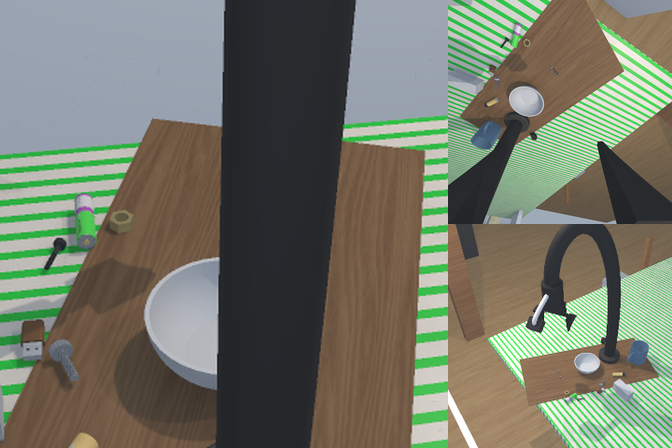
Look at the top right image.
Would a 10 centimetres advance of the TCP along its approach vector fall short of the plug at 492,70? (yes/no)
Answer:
Yes.
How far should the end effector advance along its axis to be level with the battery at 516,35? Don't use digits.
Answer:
Twenty-four centimetres.
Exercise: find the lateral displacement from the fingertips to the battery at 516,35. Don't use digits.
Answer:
Left by nine centimetres.
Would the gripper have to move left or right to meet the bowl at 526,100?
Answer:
Left.
